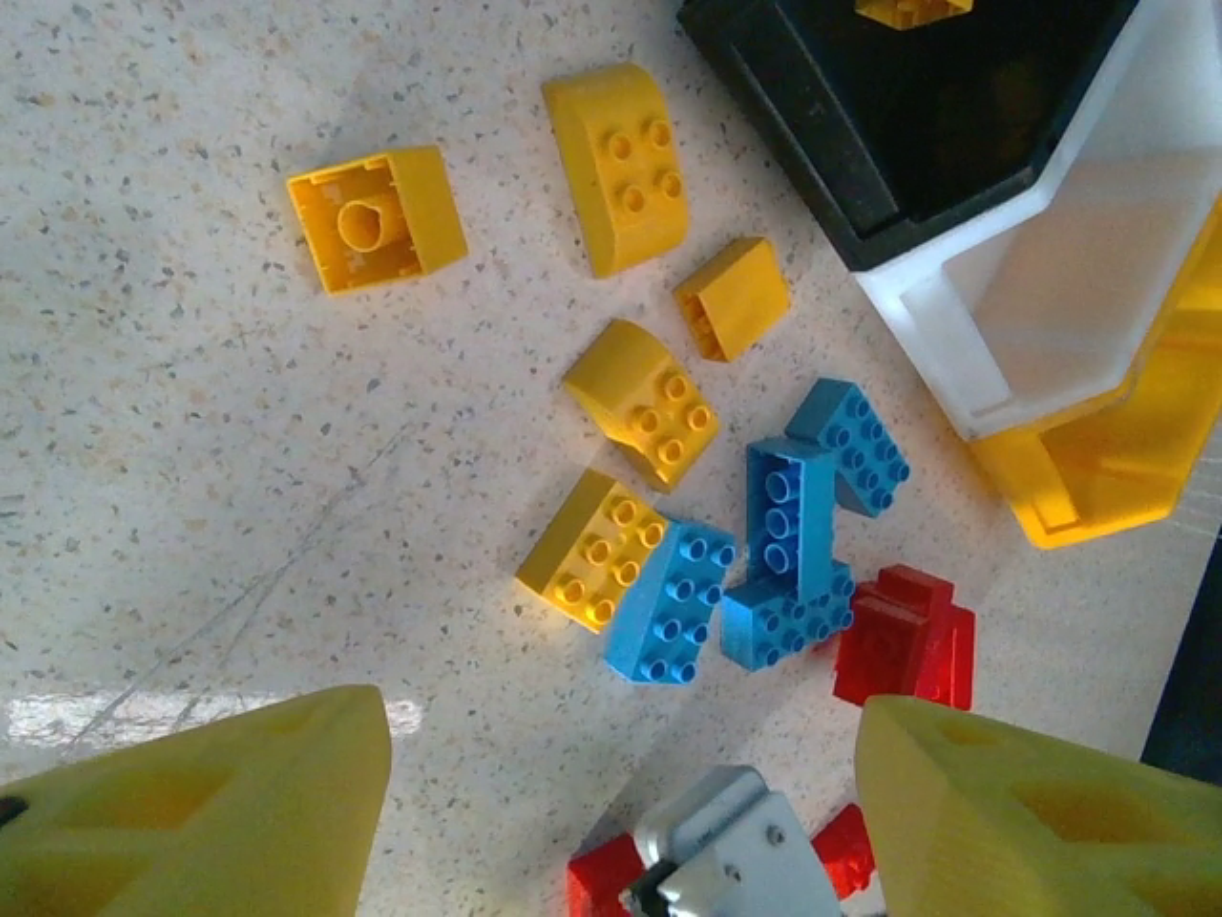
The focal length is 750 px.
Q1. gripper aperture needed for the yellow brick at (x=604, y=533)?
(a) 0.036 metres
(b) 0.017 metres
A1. a

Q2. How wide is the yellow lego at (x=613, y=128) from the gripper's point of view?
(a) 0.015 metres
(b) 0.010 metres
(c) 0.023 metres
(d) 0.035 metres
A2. d

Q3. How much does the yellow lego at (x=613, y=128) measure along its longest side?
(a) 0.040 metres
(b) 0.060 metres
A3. b

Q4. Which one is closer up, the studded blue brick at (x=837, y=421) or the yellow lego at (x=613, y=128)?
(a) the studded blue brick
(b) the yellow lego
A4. b

